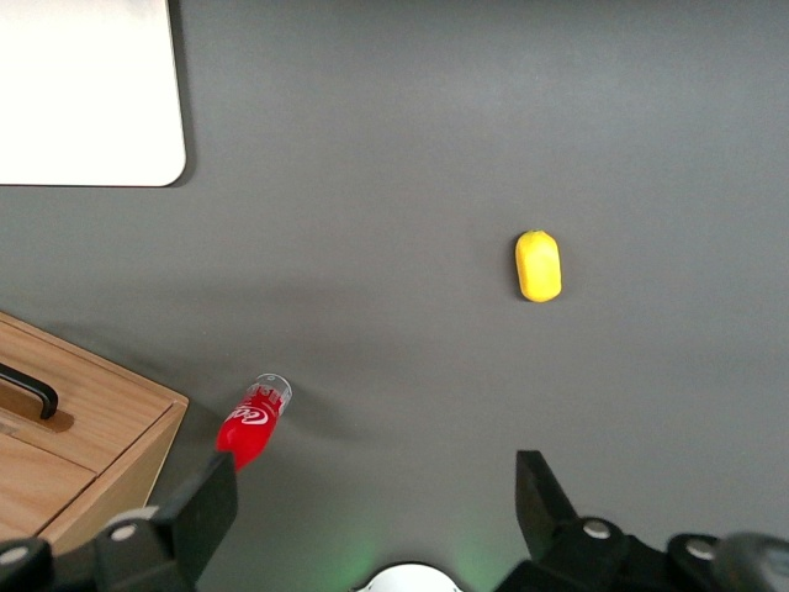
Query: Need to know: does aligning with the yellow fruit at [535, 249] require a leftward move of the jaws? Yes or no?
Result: No
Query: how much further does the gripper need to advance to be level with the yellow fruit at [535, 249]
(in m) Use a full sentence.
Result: The fingertips would draw level with the yellow fruit at [535, 249] after a forward move of 0.369 metres.
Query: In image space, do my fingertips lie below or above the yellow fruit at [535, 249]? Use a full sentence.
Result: In the photo, the fingertips are below the yellow fruit at [535, 249].
